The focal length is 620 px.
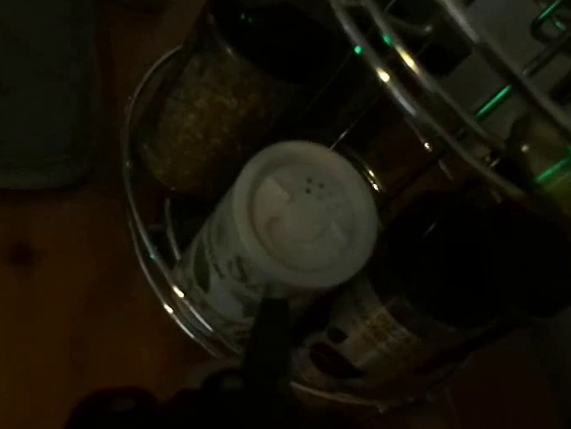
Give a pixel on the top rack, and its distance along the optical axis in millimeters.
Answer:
(422, 115), 139 millimeters

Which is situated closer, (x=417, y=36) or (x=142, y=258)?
(x=417, y=36)

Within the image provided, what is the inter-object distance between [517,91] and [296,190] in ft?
0.254

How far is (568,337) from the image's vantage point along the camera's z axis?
1.130 ft

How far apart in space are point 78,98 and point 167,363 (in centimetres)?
11.9

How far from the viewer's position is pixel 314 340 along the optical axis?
0.666 ft

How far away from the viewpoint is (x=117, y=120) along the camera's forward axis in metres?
0.284

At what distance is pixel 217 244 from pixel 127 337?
7.3cm

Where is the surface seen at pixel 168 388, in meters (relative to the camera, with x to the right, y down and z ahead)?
(-0.043, 0.064, 0.228)

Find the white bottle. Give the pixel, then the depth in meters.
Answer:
(309, 216), 0.175 meters

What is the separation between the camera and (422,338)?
181 millimetres

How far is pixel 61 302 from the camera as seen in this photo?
227 mm

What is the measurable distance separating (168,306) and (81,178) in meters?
0.069

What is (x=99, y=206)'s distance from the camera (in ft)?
0.838

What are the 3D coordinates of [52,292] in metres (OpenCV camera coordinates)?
(-0.082, 0.028, 0.227)

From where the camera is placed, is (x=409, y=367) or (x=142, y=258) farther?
(x=142, y=258)

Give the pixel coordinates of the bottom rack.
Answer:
[130,166]

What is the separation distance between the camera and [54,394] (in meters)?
0.208

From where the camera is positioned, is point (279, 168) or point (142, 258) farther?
point (142, 258)

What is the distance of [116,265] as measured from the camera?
24.5 cm
